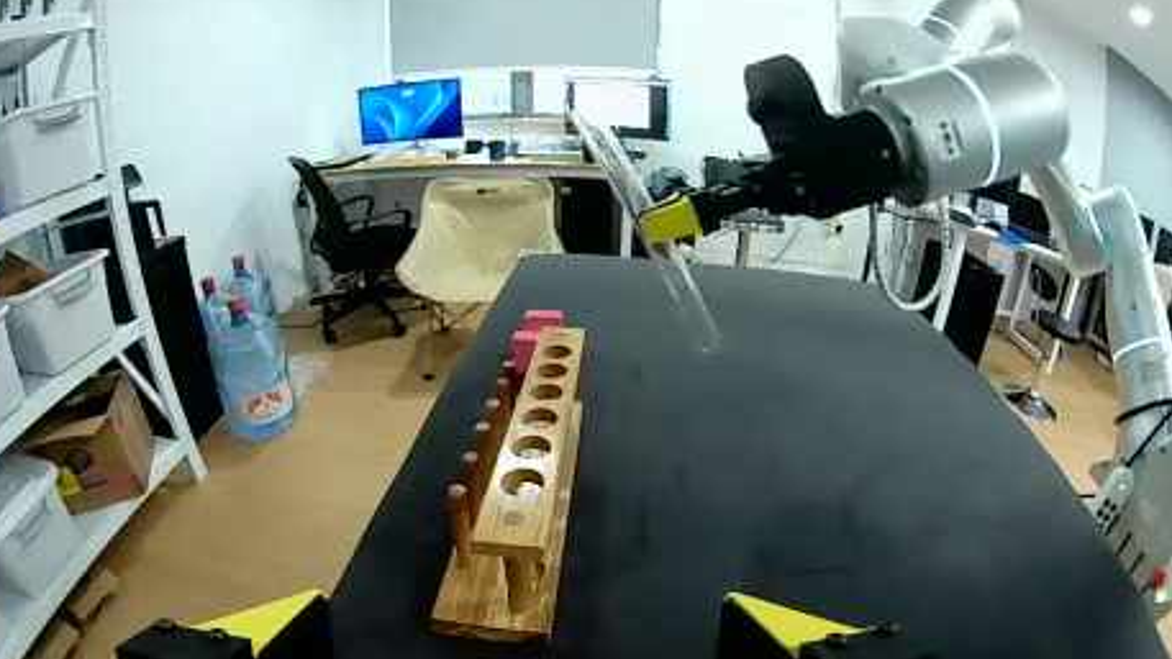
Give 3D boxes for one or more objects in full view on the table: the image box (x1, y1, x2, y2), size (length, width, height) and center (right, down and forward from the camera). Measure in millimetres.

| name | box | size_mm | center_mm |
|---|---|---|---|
| wooden test tube rack | [431, 328, 585, 641] | [220, 69, 86] | [-38, 91, 345] |

